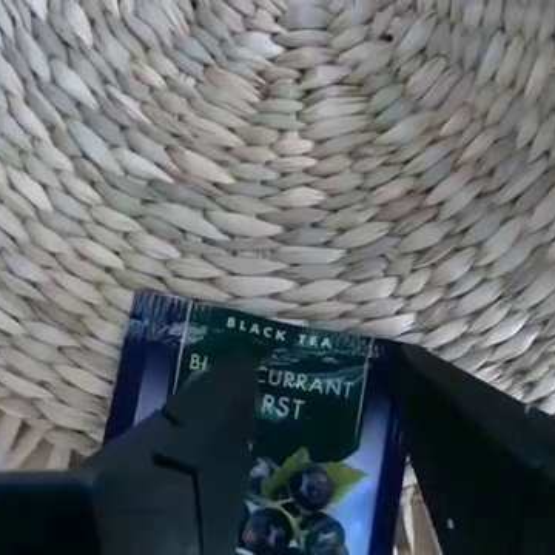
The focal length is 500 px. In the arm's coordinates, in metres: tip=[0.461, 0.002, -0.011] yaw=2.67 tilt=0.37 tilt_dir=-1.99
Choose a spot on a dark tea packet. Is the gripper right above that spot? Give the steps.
Dark tea packet: at (301, 392)
Where the gripper would land: (337, 363)
Offset right in the image ≈ -0.008 m
Offset up in the image ≈ -0.004 m
Image right, in the arm's axes = (cos(yaw), sin(yaw)) = (cos(2.67), sin(2.67)) = (-0.891, 0.454)
Image up, in the arm's axes = (-sin(yaw), cos(yaw)) = (-0.454, -0.891)
Move = offset right × image right + offset up × image up = -0.008 × (-0.891, 0.454) + (-0.004) × (-0.454, -0.891) = (0.009, 0.000) m
New position = tip + move = (0.461, 0.002) + (0.009, 0.000) = (0.470, 0.002) m
Distance to move = √(0.009² + 0.000²) = 0.009 m
Lined up (within 0.02 m)? 0.009 < 0.02, so yes
